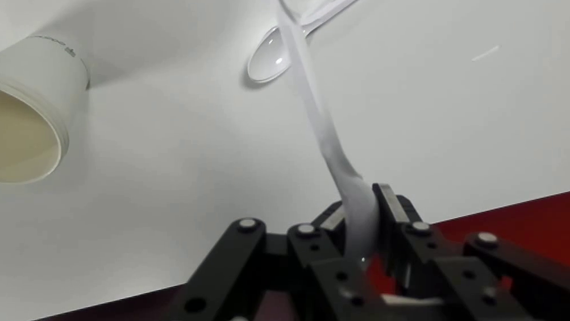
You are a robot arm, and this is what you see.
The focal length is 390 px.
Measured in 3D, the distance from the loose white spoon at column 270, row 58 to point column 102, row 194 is 24 cm.
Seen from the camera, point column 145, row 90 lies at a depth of 34 cm.
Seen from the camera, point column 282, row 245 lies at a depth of 13 cm.
